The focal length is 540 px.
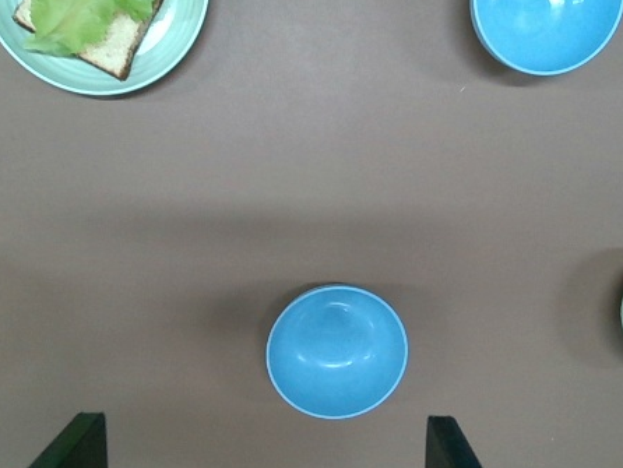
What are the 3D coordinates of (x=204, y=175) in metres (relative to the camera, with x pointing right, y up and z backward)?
(-0.103, 0.057, -0.521)

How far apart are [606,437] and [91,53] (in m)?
0.670

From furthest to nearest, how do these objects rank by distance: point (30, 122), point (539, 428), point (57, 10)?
point (539, 428) > point (30, 122) > point (57, 10)

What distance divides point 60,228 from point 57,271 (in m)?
0.044

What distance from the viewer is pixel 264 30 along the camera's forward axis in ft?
1.628

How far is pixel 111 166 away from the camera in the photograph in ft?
1.686

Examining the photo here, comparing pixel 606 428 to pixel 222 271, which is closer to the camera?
pixel 222 271

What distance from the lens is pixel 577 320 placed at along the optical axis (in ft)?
1.901

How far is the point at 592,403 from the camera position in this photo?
23.71 inches

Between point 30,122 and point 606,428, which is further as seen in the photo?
point 606,428

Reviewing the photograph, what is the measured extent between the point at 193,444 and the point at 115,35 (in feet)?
1.377

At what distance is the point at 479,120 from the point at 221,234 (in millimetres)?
276

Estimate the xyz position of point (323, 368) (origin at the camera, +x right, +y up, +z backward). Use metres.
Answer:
(0.012, -0.137, -0.559)

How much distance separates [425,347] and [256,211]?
228mm

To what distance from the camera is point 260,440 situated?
0.585m

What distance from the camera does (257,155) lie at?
1.707 ft

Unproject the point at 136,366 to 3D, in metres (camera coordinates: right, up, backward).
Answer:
(-0.181, -0.137, -0.558)

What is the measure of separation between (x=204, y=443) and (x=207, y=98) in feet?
1.185

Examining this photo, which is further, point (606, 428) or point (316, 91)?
point (606, 428)

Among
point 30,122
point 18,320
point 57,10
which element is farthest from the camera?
point 18,320

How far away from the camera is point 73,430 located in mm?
136

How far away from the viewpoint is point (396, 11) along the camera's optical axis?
0.500 meters

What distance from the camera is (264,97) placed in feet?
1.670
